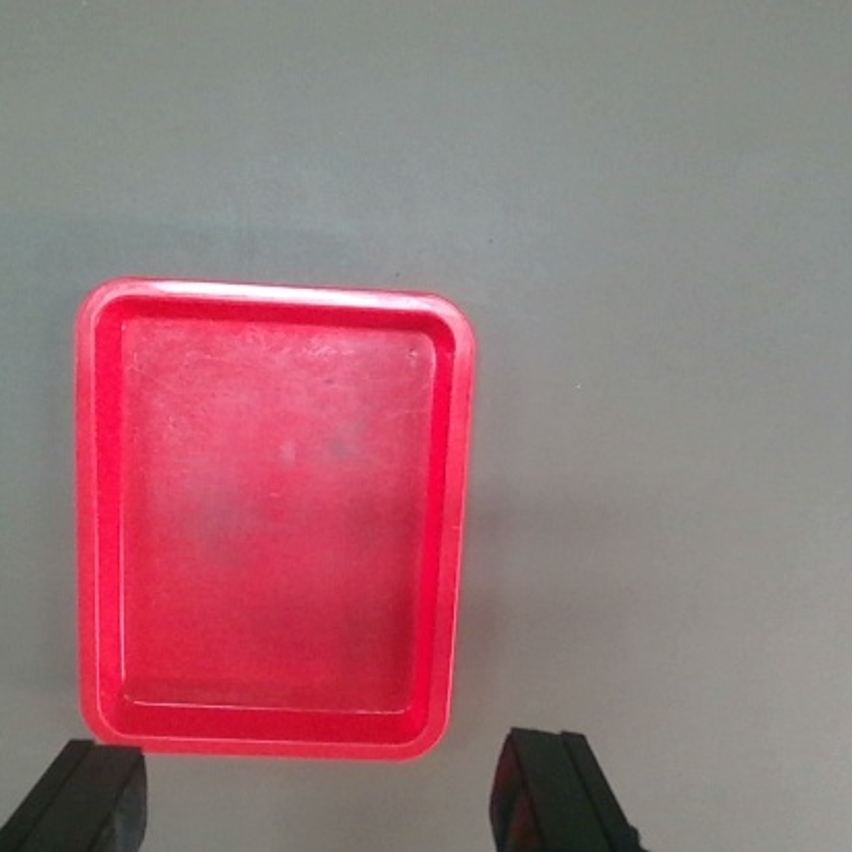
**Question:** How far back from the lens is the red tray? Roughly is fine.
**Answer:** I'd estimate 0.57 meters.

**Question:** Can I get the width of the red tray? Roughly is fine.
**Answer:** About 0.26 meters across.

